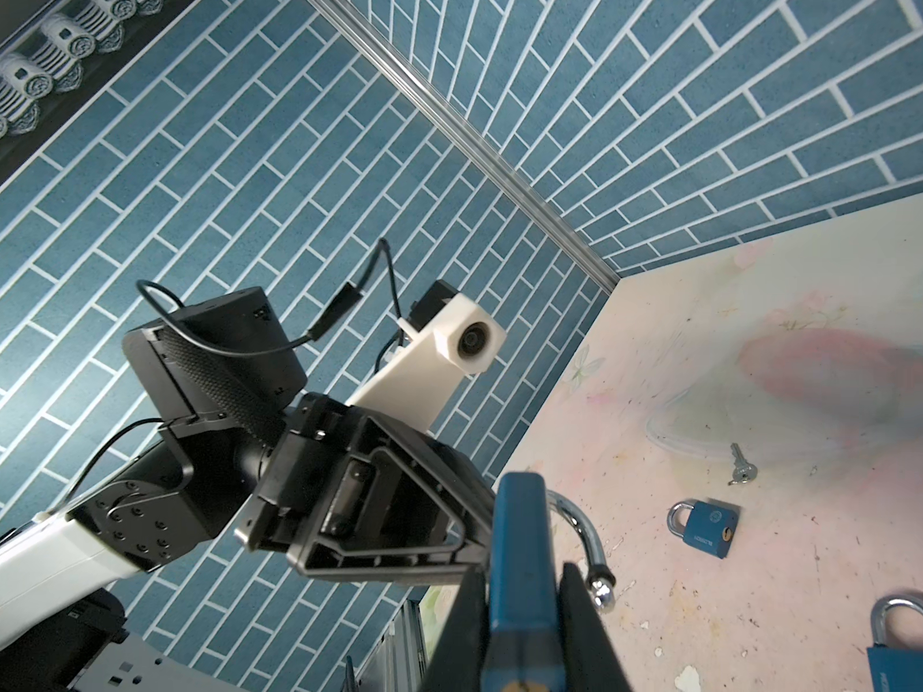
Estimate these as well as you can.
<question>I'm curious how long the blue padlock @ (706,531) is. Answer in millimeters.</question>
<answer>63</answer>
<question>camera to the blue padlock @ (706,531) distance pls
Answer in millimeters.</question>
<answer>326</answer>
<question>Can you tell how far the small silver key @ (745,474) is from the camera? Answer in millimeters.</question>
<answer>345</answer>
